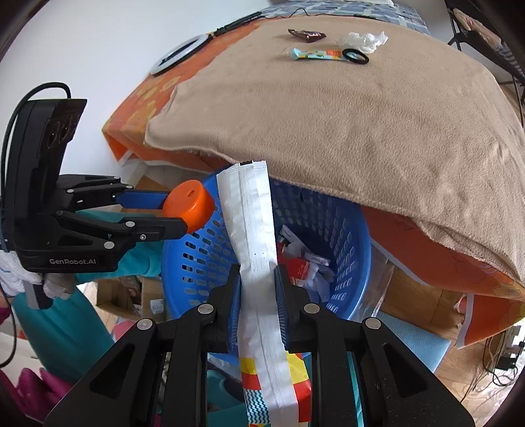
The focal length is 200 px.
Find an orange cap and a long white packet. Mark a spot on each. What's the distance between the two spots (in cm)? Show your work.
Orange cap: at (190, 202), depth ≈ 16.2 cm
Long white packet: at (245, 197), depth ≈ 14.0 cm
Gap across the image ≈ 4.7 cm
Depth gap = 16.2 - 14.0 = 2.2 cm
Distance = √(gap across the image² + depth gap²) = √(4.7² + 2.2²) = 5.2 cm
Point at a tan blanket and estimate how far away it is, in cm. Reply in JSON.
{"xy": [418, 134], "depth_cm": 13.7}
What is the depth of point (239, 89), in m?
0.244
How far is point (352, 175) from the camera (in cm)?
14.8
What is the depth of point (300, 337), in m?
0.066
